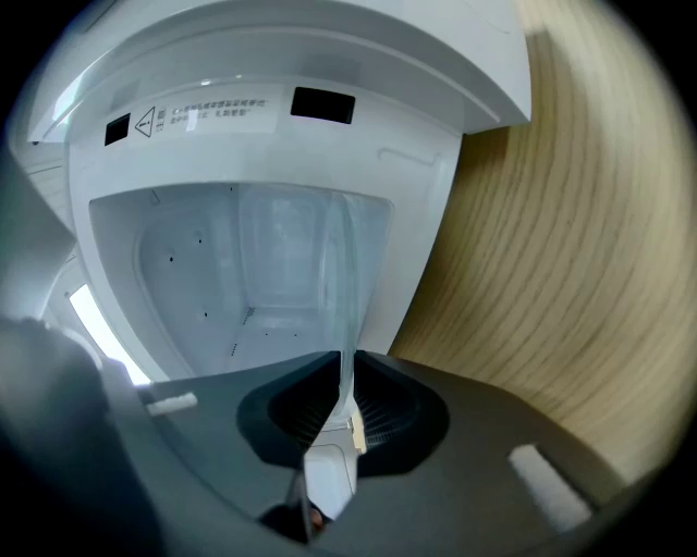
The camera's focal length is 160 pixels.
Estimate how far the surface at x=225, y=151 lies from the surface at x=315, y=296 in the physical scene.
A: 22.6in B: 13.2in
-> B
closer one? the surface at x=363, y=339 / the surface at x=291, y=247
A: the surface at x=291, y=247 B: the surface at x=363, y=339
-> B
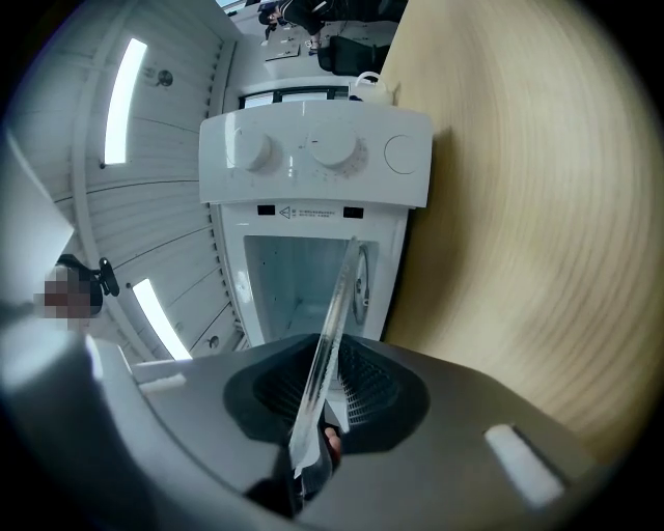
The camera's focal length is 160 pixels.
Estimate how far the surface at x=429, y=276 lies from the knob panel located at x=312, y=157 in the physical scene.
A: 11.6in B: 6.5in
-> B
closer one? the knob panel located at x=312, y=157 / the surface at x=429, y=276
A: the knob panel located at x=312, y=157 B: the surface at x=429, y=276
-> A
